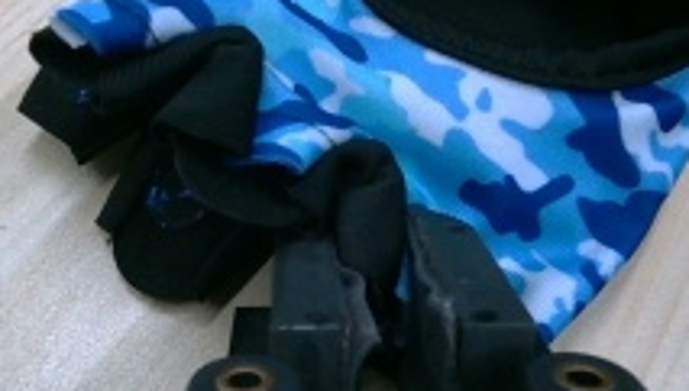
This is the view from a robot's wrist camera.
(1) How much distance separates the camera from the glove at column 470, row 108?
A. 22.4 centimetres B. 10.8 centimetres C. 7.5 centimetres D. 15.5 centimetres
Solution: B.
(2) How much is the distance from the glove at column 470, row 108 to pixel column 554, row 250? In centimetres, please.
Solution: 2.5 centimetres.
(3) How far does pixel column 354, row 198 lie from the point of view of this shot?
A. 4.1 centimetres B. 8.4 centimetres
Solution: B.
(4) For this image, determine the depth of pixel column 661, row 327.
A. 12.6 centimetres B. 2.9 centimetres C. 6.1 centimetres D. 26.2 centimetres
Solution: A.
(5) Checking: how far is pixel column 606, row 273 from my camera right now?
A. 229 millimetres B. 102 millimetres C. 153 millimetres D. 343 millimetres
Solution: B.
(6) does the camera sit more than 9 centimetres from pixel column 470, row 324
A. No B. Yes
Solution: A.
